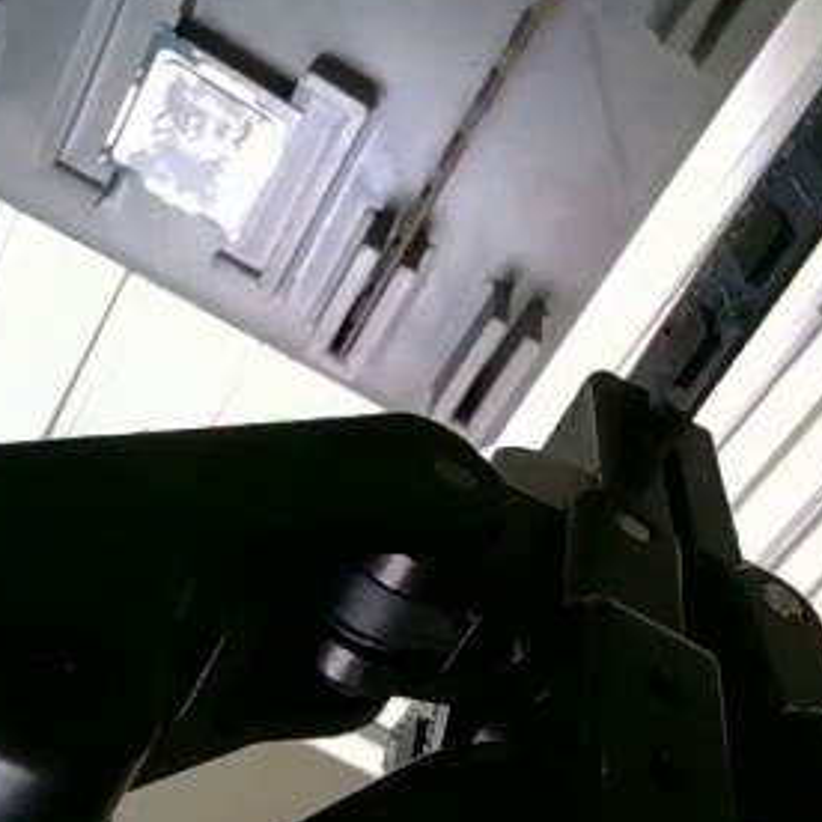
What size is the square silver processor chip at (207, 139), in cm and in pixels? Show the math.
True size ≈ 3.7 cm
Endpoints: (129, 97), (273, 175)
Size in pixels = √((273 − 129)² + (175 − 97)²) = 164 px
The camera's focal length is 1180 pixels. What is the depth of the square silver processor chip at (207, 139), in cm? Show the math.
Depth = focal length × true size / size in pixels = 1180 × 3.7 / 164 = 26.6 cm
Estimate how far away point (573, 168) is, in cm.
29.8
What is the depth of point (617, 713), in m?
0.09
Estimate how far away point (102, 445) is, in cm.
8.9
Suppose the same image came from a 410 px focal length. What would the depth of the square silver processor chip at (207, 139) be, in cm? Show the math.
Depth = focal length × true size / size in pixels = 410 × 3.7 / 164 = 9.2 cm
